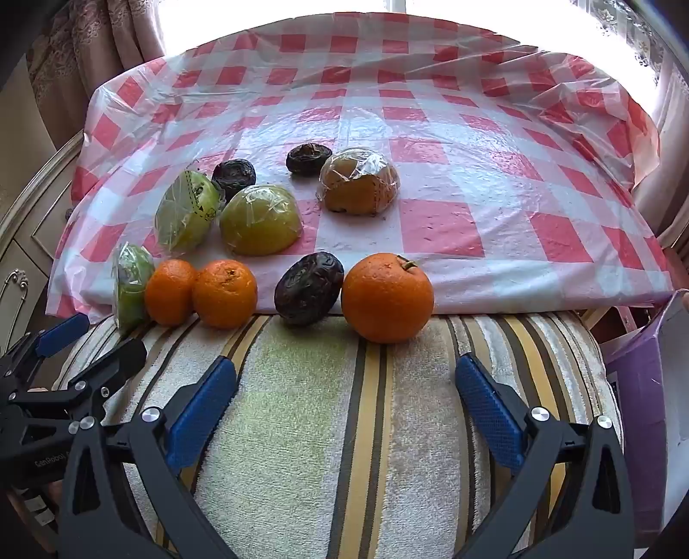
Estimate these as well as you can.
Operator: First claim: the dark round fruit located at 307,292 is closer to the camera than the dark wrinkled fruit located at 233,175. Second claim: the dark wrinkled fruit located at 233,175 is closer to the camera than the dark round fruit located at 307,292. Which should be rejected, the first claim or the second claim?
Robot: the second claim
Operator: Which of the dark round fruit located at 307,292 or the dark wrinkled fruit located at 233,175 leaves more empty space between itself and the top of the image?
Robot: the dark round fruit
